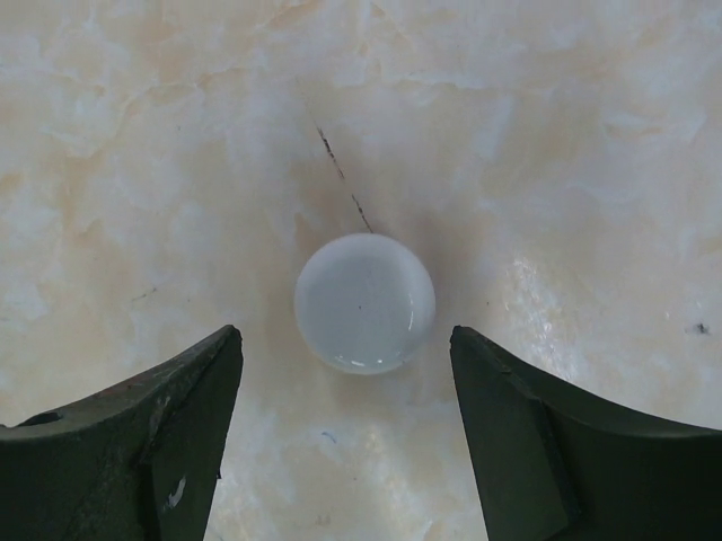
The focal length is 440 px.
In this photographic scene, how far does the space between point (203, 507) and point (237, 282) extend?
8.5cm

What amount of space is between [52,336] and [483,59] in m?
0.207

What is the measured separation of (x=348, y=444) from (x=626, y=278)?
120 millimetres

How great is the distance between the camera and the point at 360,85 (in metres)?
0.164

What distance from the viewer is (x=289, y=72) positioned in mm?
168

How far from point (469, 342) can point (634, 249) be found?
0.246ft

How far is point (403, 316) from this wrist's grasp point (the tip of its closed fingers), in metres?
0.019

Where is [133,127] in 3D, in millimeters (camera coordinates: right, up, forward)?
(-92, 59, 177)

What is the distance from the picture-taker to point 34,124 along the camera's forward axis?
0.600 feet

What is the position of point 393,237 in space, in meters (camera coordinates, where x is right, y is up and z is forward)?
(0.012, 0.014, 0.165)

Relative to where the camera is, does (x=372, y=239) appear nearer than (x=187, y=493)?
No

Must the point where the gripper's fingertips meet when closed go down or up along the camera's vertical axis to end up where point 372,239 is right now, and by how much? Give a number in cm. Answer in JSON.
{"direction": "up", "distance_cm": 3.2}

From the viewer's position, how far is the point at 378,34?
0.533 feet

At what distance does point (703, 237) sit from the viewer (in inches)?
5.96

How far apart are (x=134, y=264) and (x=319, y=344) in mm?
88

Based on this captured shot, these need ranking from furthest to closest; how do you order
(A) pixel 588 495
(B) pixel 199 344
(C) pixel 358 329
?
1. (C) pixel 358 329
2. (B) pixel 199 344
3. (A) pixel 588 495

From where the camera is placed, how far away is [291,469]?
0.176m

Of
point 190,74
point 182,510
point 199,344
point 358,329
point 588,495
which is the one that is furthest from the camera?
point 190,74

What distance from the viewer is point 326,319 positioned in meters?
0.152

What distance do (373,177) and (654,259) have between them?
10.4 cm

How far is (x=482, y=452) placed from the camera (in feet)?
0.385

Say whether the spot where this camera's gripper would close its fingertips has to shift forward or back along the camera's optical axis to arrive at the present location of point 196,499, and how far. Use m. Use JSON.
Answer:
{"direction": "back", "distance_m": 0.044}

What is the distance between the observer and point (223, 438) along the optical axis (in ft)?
0.422

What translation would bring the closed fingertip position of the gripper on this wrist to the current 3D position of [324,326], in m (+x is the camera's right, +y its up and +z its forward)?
(-0.009, 0.002, 0.003)

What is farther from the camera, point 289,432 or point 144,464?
point 289,432

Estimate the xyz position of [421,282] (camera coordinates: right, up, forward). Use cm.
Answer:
(2.0, -0.3, 14.8)

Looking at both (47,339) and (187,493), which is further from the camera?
(47,339)
